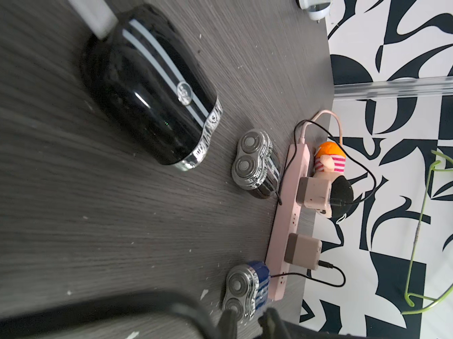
Looking at the image, how far left or right of the fingertips is the blue shaver at (249, 287), in meters? Positive means right.
+0.003

how far ahead along the gripper direction is the blue shaver at (249, 287)
Measure in meters.
0.098

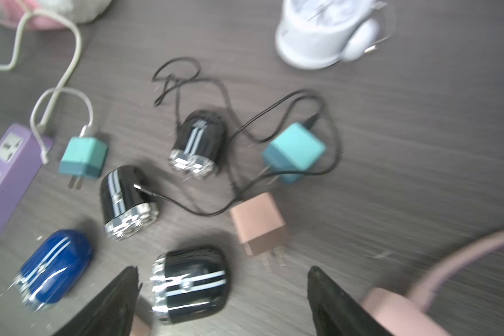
Looking at the image, how far left or right of the fingertips is the corded black shaver at (126, 197), in meters? Count right as positive.
-0.109

how far ahead along the gripper direction is the corded black shaver at (126, 197)
Measure in meters.
0.102

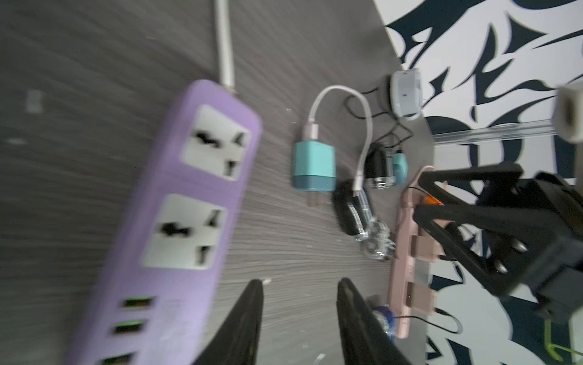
Looking at the image, how far left or right of the fingertips is the purple strip at (176, 221), in meters? Count right as positive.
-0.062

how far ahead along the gripper direction is the purple strip at (176, 221)
Measure in meters.
0.021

